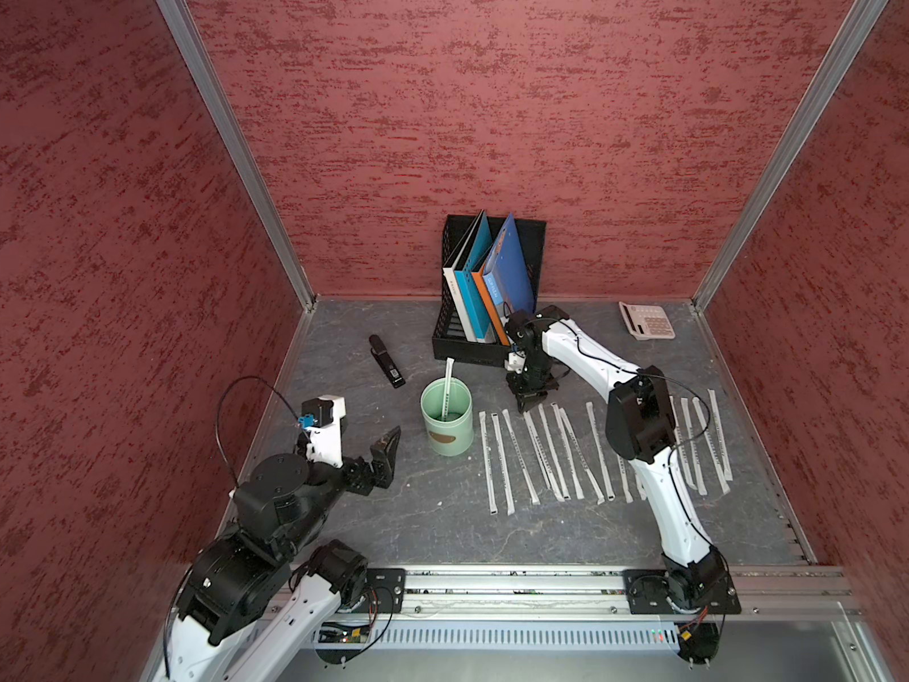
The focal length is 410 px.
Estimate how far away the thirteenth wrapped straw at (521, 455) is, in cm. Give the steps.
Real size ~ 22.8 cm
Edges: (504, 407), (538, 503)
Size in the image = sqrt((538 - 504)**2 + (503 - 407)**2) = 102 px
Distance = focal length * real size / size in the image = 410 * 22.8 / 102 = 91.6 cm
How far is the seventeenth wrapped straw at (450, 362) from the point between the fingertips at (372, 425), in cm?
24.9
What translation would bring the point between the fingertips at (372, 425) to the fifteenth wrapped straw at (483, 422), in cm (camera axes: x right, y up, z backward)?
17.3, -6.2, -32.9
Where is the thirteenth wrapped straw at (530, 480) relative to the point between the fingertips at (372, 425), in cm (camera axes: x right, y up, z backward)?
27.4, -17.0, -24.3
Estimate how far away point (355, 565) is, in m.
0.660
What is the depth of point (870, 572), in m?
0.721
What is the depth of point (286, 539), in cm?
46.5
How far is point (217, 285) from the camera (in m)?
0.858
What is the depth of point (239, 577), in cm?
42.5
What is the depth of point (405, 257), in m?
1.153
